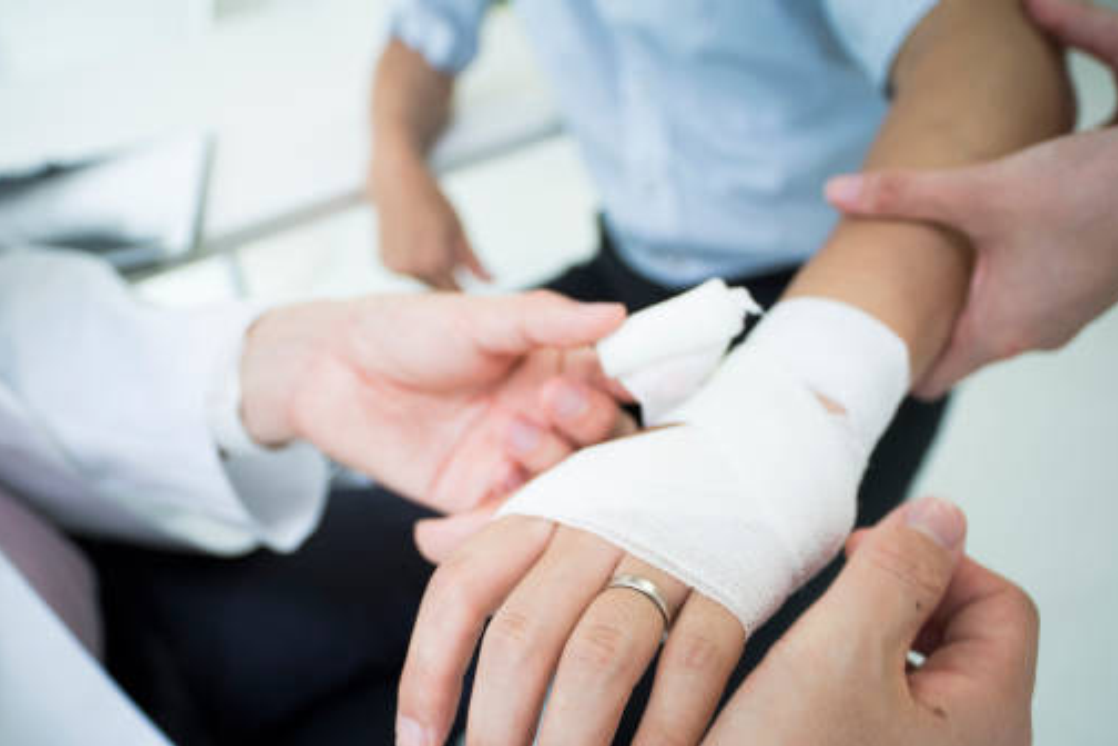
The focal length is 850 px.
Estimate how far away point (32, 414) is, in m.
0.388
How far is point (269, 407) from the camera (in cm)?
37.3
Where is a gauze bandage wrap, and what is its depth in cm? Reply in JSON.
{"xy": [746, 460], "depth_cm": 26.9}
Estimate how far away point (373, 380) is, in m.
0.351
